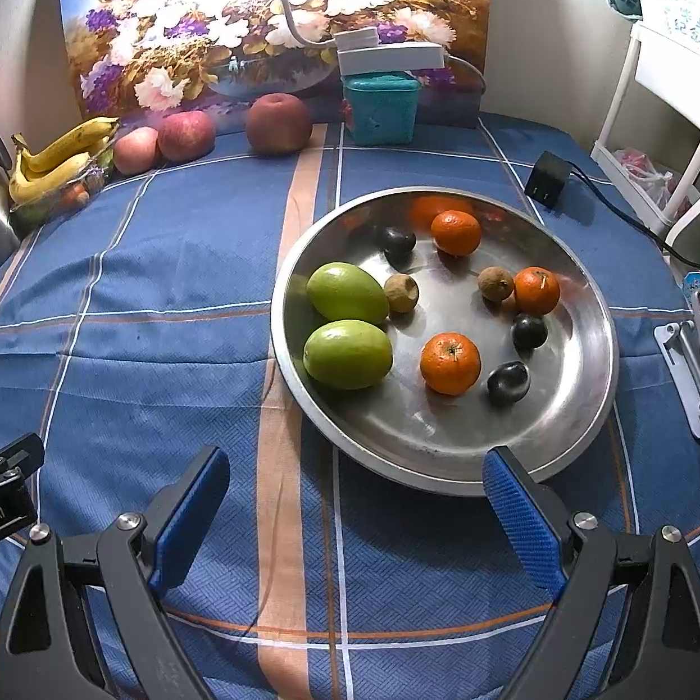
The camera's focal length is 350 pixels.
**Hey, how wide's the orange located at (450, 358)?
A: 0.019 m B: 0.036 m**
B

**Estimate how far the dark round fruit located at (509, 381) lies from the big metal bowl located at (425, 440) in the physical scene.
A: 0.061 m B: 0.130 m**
A

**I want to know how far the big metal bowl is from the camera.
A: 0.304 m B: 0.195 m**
B

